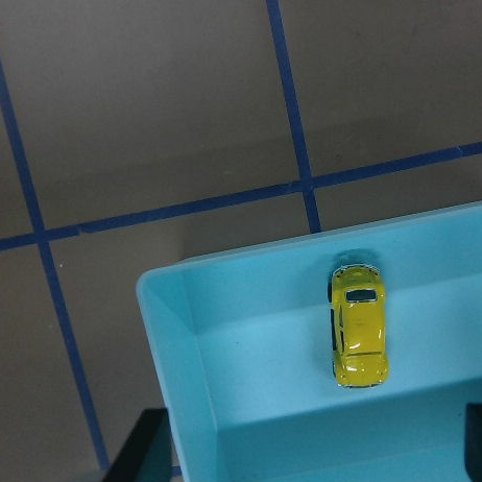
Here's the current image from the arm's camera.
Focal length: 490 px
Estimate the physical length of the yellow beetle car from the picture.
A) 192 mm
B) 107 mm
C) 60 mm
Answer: B
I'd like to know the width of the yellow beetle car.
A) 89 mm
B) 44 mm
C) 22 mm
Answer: B
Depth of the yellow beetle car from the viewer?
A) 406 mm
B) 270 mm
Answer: A
